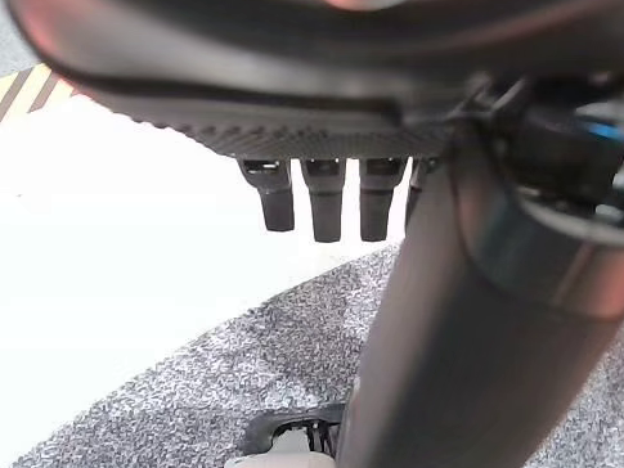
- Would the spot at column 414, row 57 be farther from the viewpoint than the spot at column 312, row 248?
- No.
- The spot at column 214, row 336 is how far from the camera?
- Somewhere near 17.6 inches.
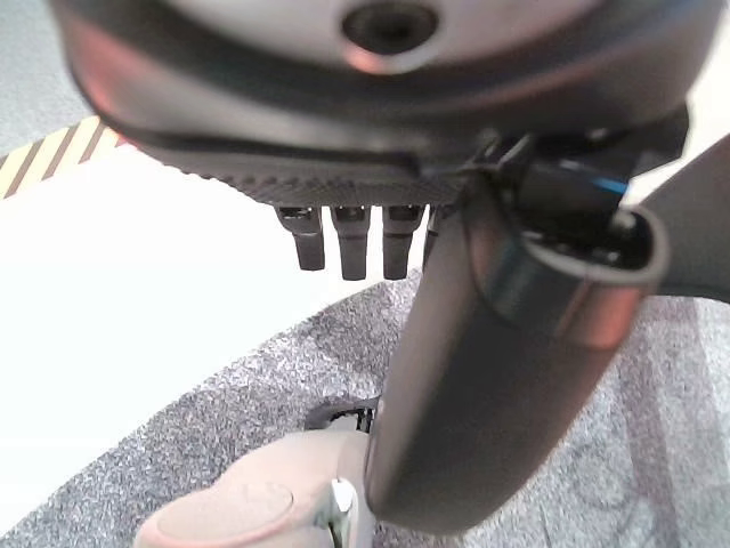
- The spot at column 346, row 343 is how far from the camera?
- Somewhere near 18.2 inches.
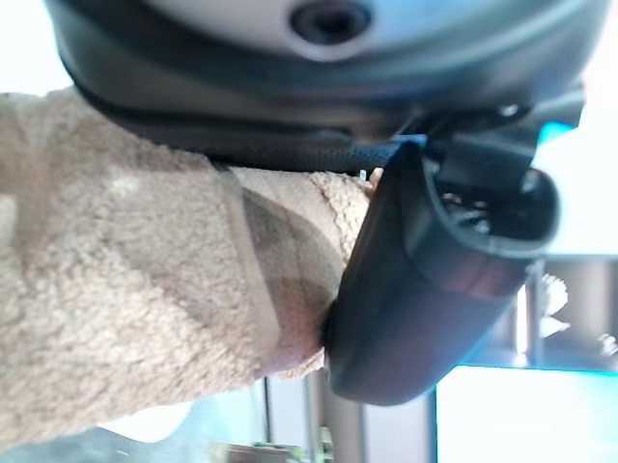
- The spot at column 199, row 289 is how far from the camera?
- Somewhere near 2.8 inches.
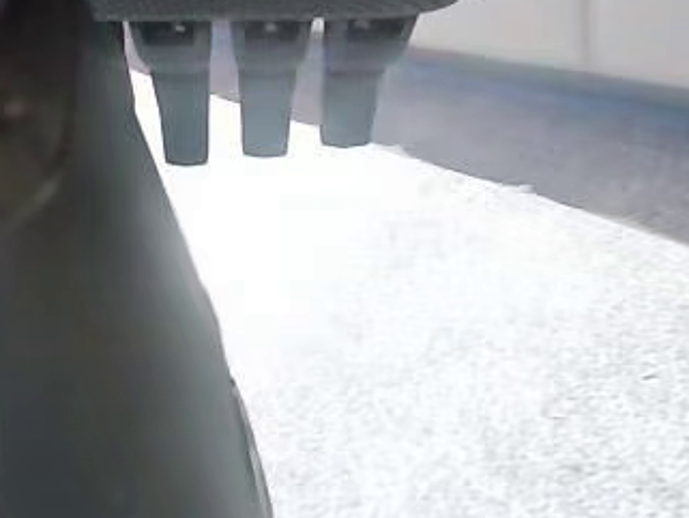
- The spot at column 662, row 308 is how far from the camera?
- Somewhere near 23.5 inches.
